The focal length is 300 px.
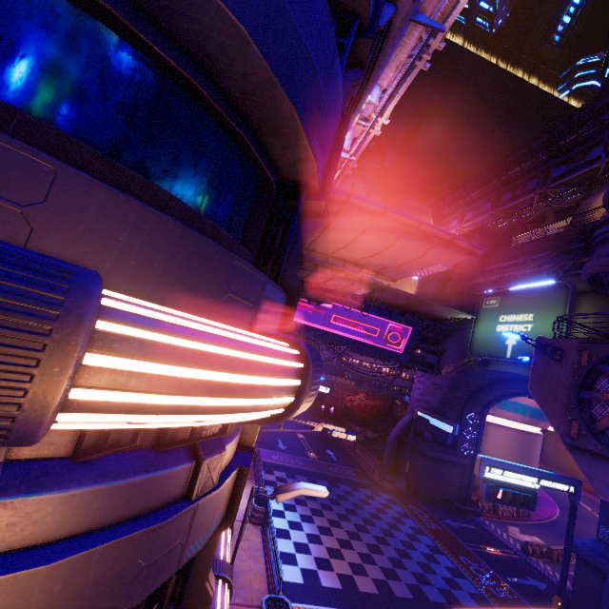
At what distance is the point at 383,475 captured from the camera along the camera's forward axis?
89.5 ft

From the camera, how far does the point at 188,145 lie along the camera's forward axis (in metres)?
3.00

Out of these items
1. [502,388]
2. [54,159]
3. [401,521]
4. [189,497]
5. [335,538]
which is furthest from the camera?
[502,388]

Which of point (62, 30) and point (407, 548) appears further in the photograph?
point (407, 548)

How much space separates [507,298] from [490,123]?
68.7 m

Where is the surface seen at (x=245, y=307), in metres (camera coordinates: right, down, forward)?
(-0.59, 0.03, 3.04)

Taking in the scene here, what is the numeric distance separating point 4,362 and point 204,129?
9.22 feet

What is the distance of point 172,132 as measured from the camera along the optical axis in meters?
2.86

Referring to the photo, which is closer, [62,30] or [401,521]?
[62,30]

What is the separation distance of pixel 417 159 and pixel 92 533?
88.5 meters

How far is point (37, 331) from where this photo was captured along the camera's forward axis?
1.20 m

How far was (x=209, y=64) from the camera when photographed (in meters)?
2.74

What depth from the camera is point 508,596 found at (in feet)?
53.7

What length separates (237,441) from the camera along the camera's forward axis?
4352 millimetres

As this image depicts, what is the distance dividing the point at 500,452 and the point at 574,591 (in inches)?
663

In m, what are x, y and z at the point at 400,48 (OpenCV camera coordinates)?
(2.63, -7.05, 8.37)

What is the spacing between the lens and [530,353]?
20547 mm

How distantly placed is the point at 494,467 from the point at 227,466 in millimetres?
13160

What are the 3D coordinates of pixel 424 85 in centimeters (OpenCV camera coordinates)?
(2641, -4813, 6681)

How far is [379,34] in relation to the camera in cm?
657

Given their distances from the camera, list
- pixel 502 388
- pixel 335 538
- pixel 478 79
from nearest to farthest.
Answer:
pixel 335 538, pixel 502 388, pixel 478 79

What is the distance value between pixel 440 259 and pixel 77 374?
811cm

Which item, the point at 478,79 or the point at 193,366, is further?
the point at 478,79
